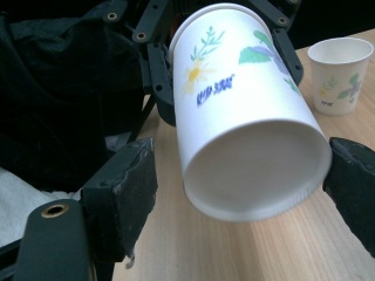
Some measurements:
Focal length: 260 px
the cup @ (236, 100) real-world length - 8.9 cm.
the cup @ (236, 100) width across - 4.6 cm.
